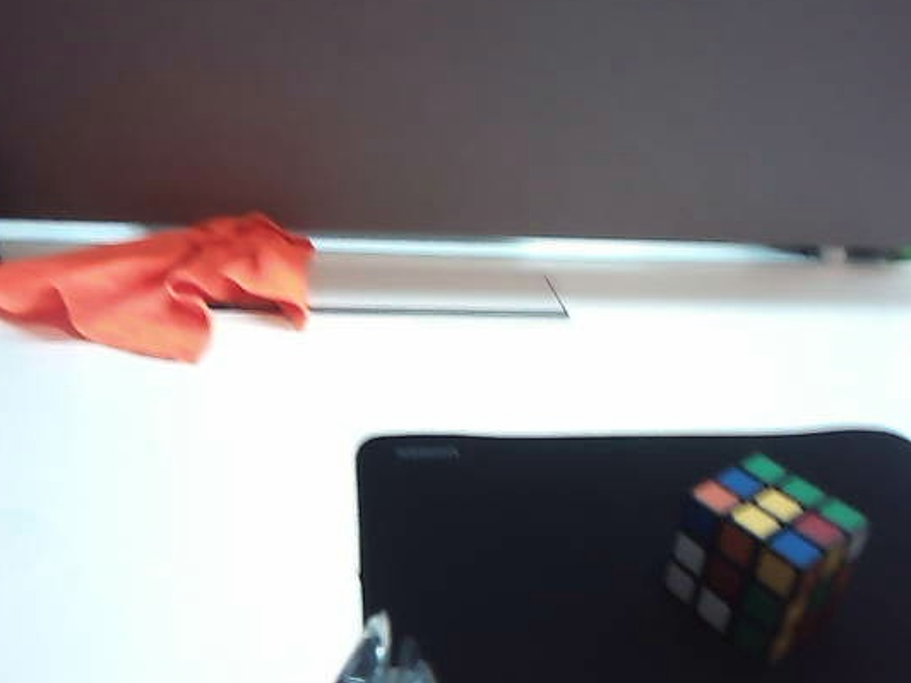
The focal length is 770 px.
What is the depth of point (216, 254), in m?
0.63
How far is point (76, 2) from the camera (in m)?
0.58
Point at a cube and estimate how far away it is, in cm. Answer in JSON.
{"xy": [768, 546], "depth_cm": 32.1}
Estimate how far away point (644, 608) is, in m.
0.36
